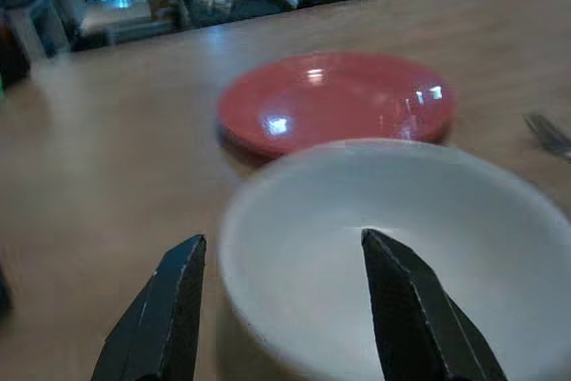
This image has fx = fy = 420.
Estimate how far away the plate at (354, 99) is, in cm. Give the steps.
Real size ≈ 20.1 cm
Edges: (220, 113), (451, 90)
Size in pixels = √((451 - 220)² + (113 - 90)²) = 232 px
Distance = focal length · real size / size in pixels = 420 · 20.1 / 232 = 36.4 cm
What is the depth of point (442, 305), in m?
0.076
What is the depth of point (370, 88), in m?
0.397
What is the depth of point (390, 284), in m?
0.091
